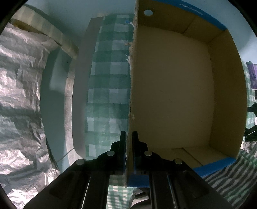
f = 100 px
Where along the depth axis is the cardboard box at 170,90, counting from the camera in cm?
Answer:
18.8 cm.
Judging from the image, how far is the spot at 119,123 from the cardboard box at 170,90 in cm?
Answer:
12.5 cm.
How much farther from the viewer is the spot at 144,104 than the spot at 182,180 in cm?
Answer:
14.4 cm.
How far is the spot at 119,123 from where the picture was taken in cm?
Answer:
19.6 cm.
